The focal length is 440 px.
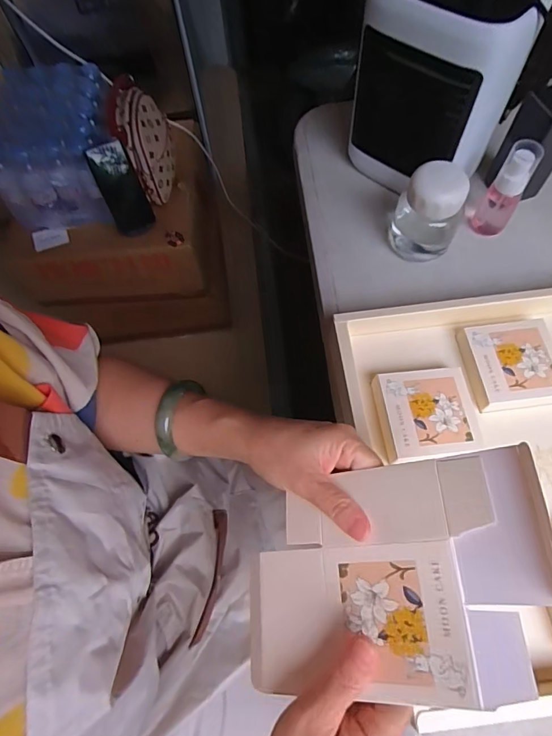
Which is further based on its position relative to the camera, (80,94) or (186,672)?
(80,94)

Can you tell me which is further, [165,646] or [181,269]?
[181,269]

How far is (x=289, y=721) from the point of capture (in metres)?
0.254

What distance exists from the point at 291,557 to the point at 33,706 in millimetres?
164

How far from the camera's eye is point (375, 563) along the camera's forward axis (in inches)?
11.10

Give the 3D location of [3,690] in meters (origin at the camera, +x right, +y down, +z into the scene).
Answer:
(-0.134, 0.159, 0.219)

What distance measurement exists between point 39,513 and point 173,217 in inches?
37.20

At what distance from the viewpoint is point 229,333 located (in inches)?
58.96

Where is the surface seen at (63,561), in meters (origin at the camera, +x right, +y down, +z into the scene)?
(-0.125, 0.114, 0.262)

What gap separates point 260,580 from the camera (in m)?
0.318

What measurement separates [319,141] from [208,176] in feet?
2.131

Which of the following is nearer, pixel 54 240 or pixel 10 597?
pixel 10 597

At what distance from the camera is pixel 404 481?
0.292m

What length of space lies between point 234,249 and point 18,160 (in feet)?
2.038

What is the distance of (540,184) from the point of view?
577 mm

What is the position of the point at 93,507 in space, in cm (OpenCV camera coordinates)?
(-12.4, 9.5, 30.2)

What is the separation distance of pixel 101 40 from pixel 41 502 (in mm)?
1125

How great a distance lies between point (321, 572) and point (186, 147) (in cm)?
112.0

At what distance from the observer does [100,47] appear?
1006mm

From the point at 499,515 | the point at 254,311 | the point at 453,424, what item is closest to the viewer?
the point at 499,515

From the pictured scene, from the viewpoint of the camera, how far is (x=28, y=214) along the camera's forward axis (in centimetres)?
96.1

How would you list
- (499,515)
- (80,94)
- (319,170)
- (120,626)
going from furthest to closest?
(80,94) > (319,170) > (120,626) > (499,515)

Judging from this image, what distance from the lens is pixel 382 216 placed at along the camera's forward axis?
23.27 inches
